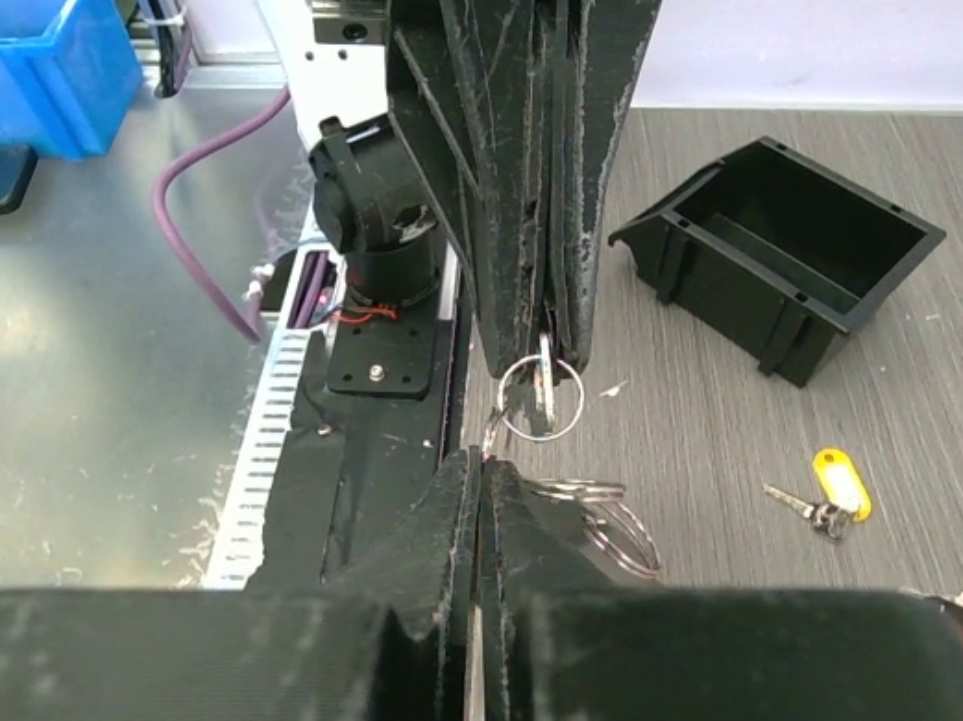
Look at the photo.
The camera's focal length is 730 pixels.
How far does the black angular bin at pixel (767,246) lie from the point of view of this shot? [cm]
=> 55.6 centimetres from the camera.
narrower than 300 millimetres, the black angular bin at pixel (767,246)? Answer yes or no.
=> Yes.
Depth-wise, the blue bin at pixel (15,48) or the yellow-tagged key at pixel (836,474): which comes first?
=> The yellow-tagged key is nearer.
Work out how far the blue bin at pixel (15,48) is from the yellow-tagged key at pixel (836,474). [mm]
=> ~656 millimetres
